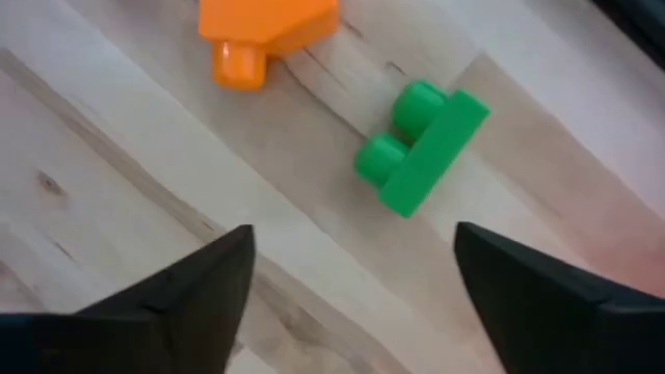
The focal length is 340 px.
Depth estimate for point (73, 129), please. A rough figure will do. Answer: Point (73, 129) sits about 20 cm away.
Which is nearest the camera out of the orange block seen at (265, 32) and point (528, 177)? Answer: The closer one is the orange block seen at (265, 32).
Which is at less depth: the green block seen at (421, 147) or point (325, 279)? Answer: Going with the green block seen at (421, 147).
